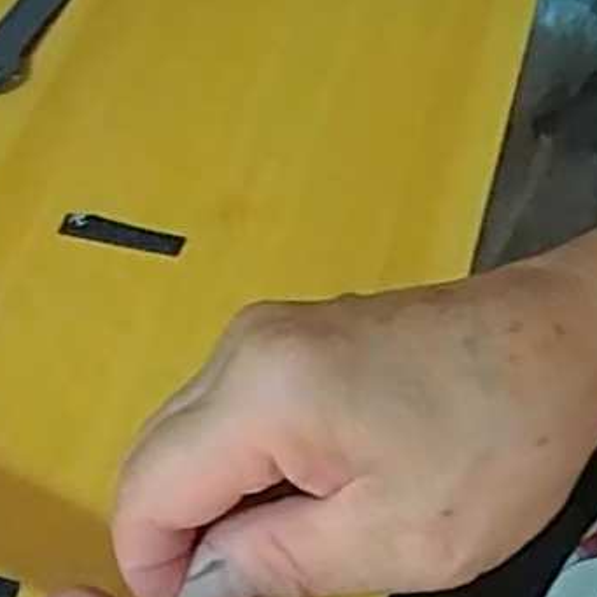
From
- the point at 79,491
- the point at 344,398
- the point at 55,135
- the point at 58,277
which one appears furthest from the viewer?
the point at 55,135

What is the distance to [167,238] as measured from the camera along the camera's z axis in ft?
1.238

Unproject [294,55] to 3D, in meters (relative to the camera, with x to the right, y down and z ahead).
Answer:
(-0.002, -0.096, 0.445)

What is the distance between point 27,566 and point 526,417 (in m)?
0.163

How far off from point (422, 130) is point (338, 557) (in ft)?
0.741

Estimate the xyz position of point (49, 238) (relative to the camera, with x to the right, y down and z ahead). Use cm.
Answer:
(-8.6, -2.0, 37.7)

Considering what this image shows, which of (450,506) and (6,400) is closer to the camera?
(450,506)

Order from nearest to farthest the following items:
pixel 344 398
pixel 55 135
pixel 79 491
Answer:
pixel 344 398, pixel 79 491, pixel 55 135

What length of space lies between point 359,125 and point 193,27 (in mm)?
89

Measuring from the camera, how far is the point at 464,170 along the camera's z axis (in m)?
0.397

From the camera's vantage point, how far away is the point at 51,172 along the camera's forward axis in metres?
0.393

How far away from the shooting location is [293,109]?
1.394ft

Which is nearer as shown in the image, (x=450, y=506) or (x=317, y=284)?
(x=450, y=506)

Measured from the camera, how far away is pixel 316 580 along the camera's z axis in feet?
0.744

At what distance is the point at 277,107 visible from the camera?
16.75 inches

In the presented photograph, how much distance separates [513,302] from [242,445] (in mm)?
64

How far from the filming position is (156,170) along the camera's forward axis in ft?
1.300

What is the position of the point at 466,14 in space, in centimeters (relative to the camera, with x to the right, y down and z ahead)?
(6.6, -11.2, 45.5)

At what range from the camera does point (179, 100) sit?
1.392 ft

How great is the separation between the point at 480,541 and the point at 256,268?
0.572ft

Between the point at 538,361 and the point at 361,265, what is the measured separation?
0.158m

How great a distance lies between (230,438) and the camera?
0.215 m

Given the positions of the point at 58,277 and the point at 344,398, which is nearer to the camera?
the point at 344,398
